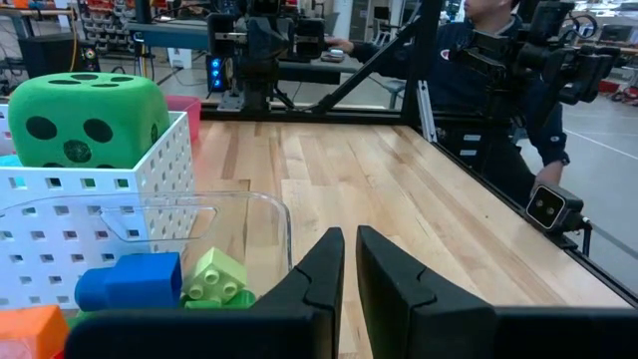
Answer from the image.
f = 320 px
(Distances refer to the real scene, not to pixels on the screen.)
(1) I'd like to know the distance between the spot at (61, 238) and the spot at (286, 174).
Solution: 31 centimetres
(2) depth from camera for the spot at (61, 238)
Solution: 22 centimetres
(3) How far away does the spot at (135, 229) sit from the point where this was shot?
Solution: 22 centimetres
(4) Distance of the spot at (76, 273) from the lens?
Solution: 23 centimetres
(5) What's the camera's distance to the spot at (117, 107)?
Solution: 21 centimetres
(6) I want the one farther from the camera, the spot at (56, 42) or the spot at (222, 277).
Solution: the spot at (56, 42)
